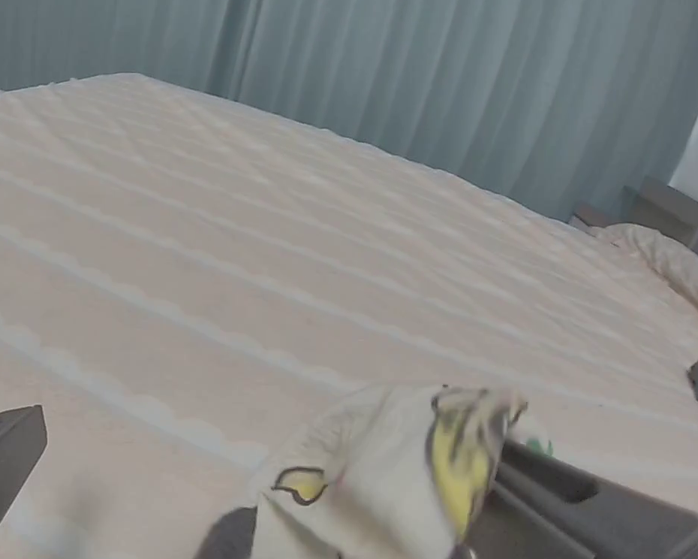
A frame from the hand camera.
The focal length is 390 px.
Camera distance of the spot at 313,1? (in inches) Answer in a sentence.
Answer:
The camera sees the spot at 313,1 at a depth of 41.1 inches.
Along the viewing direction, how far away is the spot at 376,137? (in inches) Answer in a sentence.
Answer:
The spot at 376,137 is at a depth of 50.0 inches.
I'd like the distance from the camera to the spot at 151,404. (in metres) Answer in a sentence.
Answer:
Measured from the camera, the spot at 151,404 is 0.180 metres away.
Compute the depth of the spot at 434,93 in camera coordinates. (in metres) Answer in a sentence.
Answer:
Along the camera's viewing axis, the spot at 434,93 is 1.209 metres out.
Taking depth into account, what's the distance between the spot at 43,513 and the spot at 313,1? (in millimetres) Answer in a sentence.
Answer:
The distance of the spot at 43,513 from the spot at 313,1 is about 1339 millimetres.
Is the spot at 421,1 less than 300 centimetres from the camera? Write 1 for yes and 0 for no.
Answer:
1
